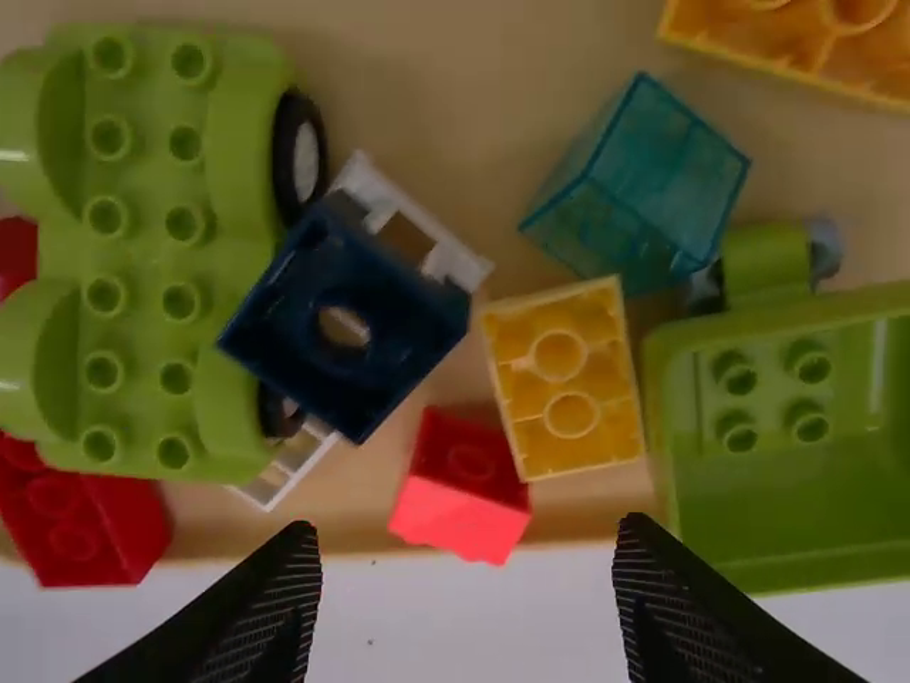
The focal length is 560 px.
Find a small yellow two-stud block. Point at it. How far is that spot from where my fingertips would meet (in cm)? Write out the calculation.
Where the fingertips would meet: pixel (470, 548), depth ≈ 9.5 cm
Small yellow two-stud block: pixel (565, 377), depth ≈ 12.7 cm
Ahead = object depth − fingertip depth = 12.7 − 9.5 = 3.2 cm
Right of the fingertips ≈ 2.2 cm
Down from the fingertips ≈ -2.7 cm
Straight-line distance = √(ahead² + right² + down²) = √(3.2² + 2.2² + (-2.7)²) = 4.7 cm
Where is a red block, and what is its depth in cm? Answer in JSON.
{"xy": [462, 491], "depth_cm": 13.4}
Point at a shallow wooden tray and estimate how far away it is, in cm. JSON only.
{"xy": [427, 71], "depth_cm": 12.6}
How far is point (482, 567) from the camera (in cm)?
18.6
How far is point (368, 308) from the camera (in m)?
0.103
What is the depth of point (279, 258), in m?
0.099
